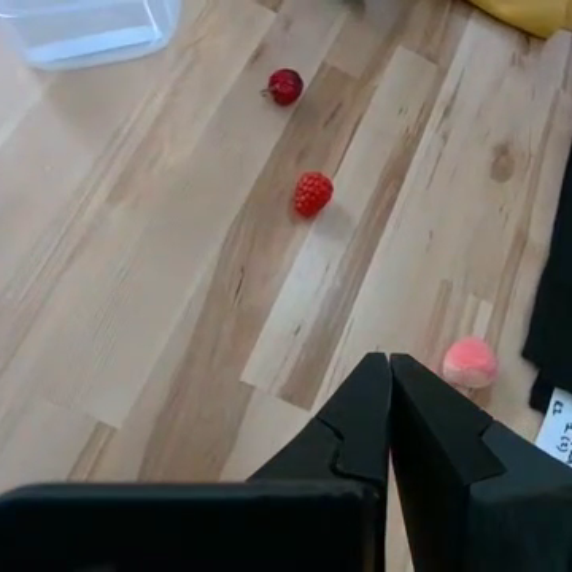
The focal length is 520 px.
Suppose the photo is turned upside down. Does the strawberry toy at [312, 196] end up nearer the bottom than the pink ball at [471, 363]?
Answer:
yes
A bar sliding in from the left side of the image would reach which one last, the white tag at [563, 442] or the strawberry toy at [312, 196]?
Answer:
the white tag
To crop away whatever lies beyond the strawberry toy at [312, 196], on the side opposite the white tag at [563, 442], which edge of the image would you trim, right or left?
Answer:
left
